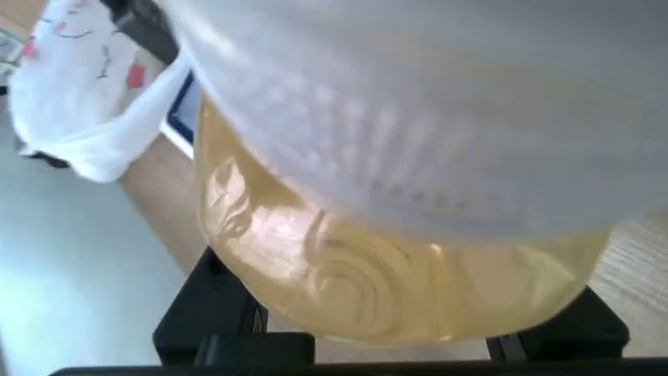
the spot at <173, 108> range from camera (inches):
15.5
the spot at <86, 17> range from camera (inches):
16.4
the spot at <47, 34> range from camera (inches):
15.9
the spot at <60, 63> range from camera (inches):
16.1
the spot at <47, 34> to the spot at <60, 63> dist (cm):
3.4
